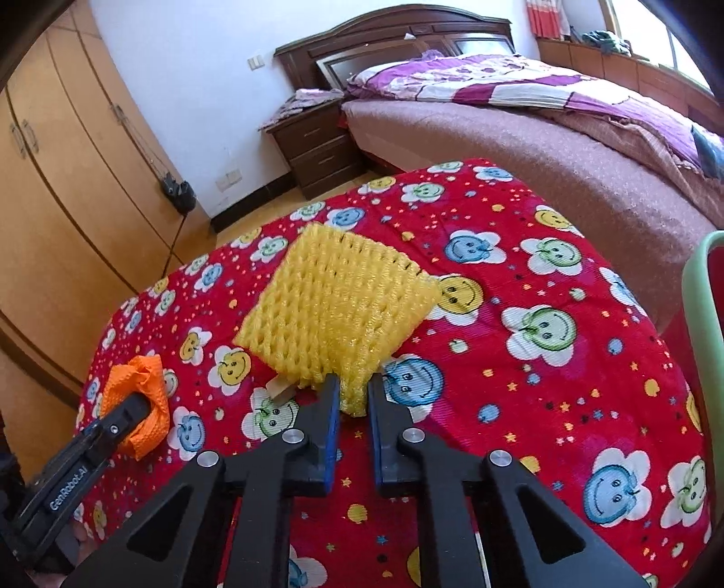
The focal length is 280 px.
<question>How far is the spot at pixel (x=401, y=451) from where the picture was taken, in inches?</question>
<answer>2.9 in.</answer>
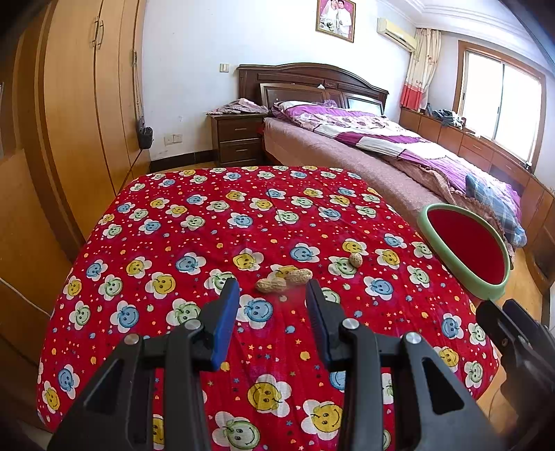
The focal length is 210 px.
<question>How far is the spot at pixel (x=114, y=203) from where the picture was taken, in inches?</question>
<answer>13.5 in.</answer>
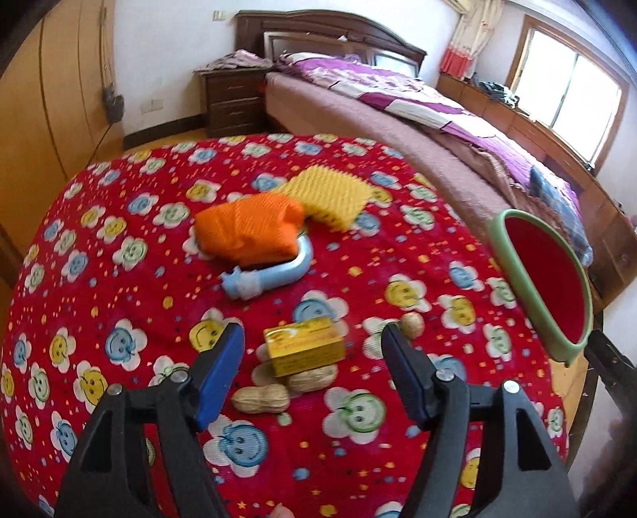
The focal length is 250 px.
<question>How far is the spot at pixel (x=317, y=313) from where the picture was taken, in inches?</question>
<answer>6.5 in.</answer>
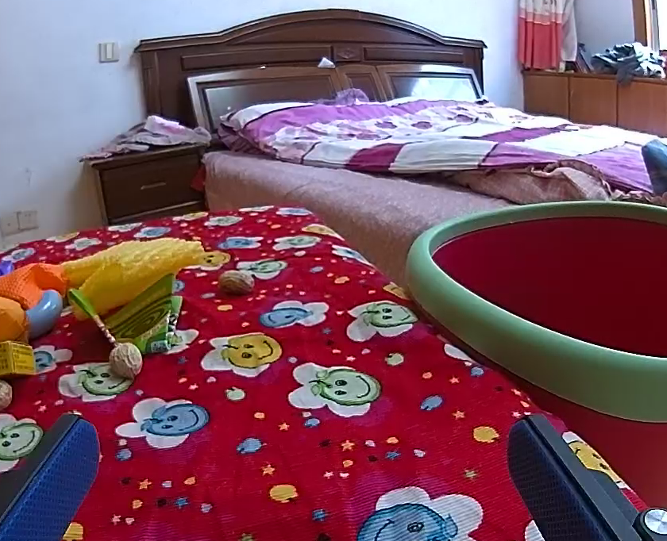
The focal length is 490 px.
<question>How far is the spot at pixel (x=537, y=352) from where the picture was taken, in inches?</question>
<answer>7.6 in.</answer>
